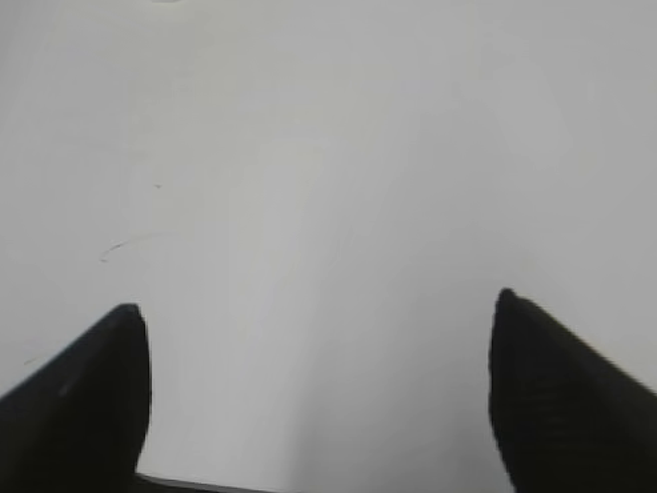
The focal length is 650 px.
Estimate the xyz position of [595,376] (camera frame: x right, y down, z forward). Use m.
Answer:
(0.037, 0.018, 0.092)

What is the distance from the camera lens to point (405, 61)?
45.2 cm

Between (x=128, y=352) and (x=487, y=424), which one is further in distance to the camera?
(x=487, y=424)

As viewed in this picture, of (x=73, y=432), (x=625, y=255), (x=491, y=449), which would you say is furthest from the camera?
(x=625, y=255)

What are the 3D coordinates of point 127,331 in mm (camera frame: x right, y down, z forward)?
(-32, 13, 106)

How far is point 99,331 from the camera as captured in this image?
0.344 ft

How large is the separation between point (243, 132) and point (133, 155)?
0.070 meters

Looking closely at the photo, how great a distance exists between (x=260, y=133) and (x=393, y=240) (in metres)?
0.115

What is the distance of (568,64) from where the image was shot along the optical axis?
0.449 m

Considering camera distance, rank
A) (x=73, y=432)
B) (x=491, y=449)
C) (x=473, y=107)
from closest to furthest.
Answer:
(x=73, y=432), (x=491, y=449), (x=473, y=107)

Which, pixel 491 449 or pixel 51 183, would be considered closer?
pixel 491 449

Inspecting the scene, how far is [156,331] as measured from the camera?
35.2 centimetres

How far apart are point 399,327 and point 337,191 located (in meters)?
0.094

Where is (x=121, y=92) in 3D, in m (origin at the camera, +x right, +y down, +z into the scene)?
(-0.140, -0.104, 0.438)

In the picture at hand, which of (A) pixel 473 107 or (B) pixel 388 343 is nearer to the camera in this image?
(B) pixel 388 343

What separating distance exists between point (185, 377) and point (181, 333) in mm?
24

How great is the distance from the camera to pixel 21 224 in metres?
0.386

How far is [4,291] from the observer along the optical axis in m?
0.364

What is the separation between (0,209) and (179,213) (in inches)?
4.18

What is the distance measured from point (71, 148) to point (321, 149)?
160 millimetres

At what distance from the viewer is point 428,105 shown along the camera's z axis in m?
0.431

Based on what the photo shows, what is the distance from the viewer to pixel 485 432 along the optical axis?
32.5cm

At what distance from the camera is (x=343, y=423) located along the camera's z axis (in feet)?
1.073
